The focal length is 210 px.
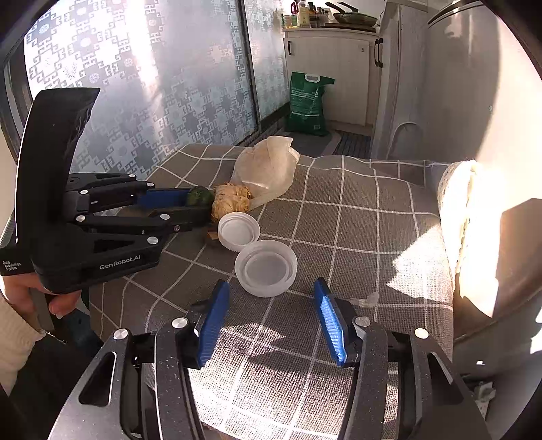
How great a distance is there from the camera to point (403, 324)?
0.092 m

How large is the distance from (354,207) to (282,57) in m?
1.461

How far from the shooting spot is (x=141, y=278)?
0.124 m

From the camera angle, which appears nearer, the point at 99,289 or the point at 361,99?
the point at 99,289

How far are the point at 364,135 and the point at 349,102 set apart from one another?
0.246 metres

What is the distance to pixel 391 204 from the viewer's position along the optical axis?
15.3 cm

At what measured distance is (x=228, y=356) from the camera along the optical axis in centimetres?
8.9

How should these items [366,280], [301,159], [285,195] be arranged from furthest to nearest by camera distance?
[301,159] > [285,195] > [366,280]

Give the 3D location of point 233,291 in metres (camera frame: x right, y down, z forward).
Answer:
(-0.024, 0.041, 0.128)

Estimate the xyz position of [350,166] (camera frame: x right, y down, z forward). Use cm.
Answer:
(7.8, -6.0, 18.6)

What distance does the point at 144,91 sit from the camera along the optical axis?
1.353 feet

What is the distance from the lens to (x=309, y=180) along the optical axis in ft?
0.593

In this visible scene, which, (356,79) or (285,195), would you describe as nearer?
(285,195)

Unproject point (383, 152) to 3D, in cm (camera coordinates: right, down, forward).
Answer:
(28.1, -18.8, 43.9)

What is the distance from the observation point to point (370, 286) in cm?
11.7

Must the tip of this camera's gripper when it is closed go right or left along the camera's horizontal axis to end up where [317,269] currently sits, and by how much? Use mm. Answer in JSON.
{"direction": "right", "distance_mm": 30}

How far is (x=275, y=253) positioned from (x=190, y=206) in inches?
3.26

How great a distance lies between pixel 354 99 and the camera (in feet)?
3.413

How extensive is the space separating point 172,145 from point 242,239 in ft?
1.972

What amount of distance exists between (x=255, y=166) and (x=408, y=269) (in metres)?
0.148

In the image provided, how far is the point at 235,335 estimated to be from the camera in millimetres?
100

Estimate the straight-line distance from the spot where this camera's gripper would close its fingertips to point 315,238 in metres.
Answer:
0.049

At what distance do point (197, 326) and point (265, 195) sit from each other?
125 millimetres

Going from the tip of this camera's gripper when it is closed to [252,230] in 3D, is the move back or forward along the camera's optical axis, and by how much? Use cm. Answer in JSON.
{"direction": "forward", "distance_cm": 2.8}

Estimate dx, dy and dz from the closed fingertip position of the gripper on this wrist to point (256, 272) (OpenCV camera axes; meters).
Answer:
(-0.011, -0.007, 0.005)

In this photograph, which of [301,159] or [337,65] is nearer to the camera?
[301,159]

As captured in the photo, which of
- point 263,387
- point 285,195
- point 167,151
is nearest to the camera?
point 263,387
